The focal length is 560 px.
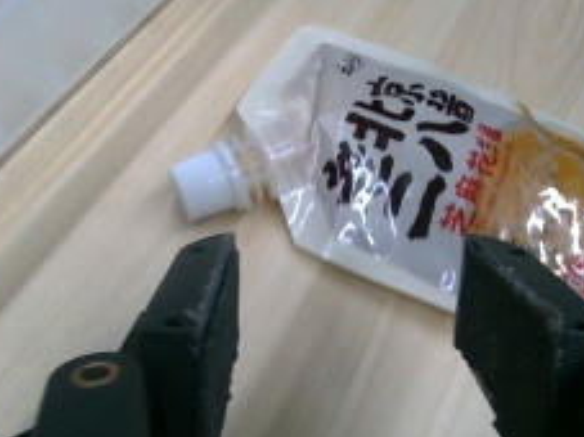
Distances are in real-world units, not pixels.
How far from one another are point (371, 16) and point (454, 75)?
0.041 meters

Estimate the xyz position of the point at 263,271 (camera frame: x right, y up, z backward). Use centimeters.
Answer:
(-0.8, -1.6, -16.3)

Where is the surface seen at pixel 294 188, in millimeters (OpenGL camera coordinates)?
(1, 9, -166)

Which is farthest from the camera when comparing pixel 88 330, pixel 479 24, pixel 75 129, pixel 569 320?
pixel 479 24

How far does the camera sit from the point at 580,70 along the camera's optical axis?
22.0 centimetres

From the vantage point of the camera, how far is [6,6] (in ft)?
0.437

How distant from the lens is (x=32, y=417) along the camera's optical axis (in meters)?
0.137

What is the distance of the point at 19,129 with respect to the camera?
0.546ft

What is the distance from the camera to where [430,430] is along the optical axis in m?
0.147

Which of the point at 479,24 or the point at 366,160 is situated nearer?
the point at 366,160

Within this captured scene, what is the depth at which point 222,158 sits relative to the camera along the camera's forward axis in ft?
0.517

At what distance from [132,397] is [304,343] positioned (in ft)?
0.311

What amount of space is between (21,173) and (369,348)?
11.5cm

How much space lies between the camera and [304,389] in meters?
0.148

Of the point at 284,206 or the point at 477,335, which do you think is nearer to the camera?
the point at 477,335

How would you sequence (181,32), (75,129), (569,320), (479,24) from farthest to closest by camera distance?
(479,24)
(181,32)
(75,129)
(569,320)

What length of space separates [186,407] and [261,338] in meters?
0.083

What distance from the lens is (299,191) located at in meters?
0.166

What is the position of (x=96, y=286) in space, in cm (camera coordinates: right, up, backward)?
(-5.4, -1.9, -15.5)

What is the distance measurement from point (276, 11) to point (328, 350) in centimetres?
13.1

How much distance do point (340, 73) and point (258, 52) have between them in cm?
3.4

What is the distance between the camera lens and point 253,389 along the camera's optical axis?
5.78 inches

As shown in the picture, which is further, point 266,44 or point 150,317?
point 266,44
